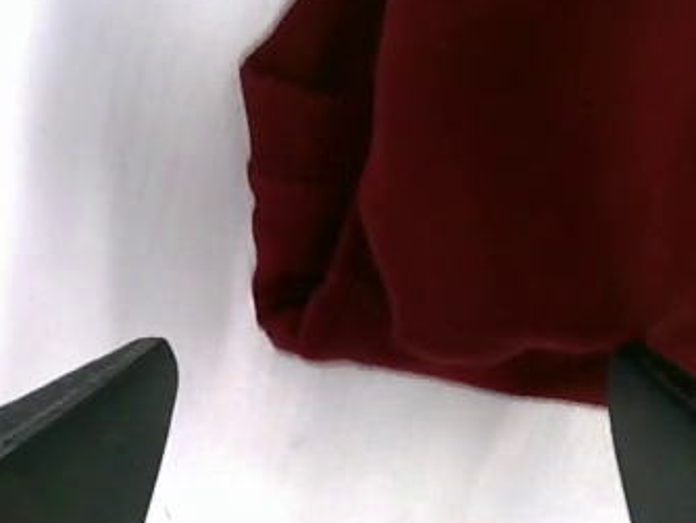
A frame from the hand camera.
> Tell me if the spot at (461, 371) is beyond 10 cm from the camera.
Yep.
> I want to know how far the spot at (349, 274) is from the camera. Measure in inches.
6.3 in.
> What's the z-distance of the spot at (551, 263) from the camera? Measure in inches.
5.8 in.
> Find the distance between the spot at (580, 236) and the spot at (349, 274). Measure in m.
0.045 m.
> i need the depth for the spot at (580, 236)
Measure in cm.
14.5 cm.
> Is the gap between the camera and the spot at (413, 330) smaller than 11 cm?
Nope.
